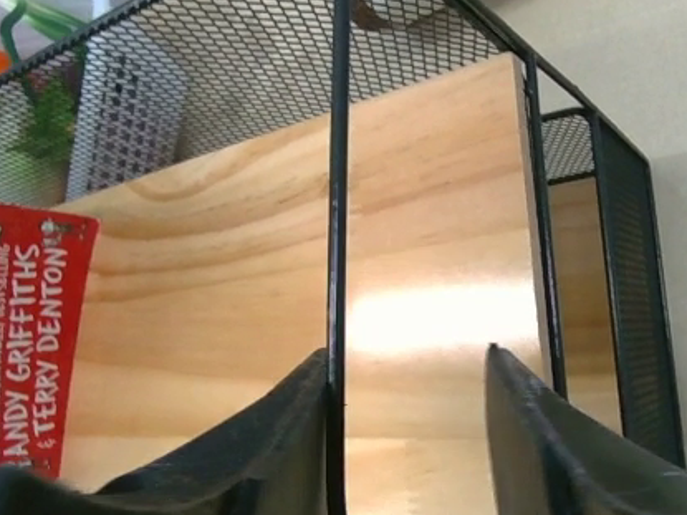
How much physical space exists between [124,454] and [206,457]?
0.762 ft

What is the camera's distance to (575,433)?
0.288 ft

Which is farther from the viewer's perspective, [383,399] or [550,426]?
[383,399]

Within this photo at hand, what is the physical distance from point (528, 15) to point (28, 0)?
37.3cm

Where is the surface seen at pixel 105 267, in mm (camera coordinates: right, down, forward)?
(-110, 5, 316)

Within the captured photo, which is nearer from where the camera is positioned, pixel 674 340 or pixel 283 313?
pixel 283 313

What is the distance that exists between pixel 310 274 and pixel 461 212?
6.3 cm

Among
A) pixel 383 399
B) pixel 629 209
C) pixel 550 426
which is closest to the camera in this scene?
pixel 550 426

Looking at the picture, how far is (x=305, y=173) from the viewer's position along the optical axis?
0.791 ft

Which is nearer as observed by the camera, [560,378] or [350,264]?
[560,378]

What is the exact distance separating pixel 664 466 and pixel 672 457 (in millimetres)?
240

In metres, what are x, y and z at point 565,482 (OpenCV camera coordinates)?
(0.025, 0.025, 0.070)

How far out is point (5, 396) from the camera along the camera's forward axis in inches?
11.92

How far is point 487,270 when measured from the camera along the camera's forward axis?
0.627 ft

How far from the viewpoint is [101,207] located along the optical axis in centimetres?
32.2

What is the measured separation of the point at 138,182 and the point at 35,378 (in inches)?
3.99

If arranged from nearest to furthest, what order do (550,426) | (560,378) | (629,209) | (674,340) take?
(550,426) < (560,378) < (629,209) < (674,340)

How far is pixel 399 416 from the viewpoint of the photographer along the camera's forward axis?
0.205 m

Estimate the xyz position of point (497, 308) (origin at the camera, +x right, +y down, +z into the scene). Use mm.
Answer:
(45, 15, 188)

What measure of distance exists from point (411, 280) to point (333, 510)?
0.325 ft

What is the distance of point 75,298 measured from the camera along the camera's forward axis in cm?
32.2

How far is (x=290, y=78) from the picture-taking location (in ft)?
1.533

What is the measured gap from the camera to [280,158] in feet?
0.820
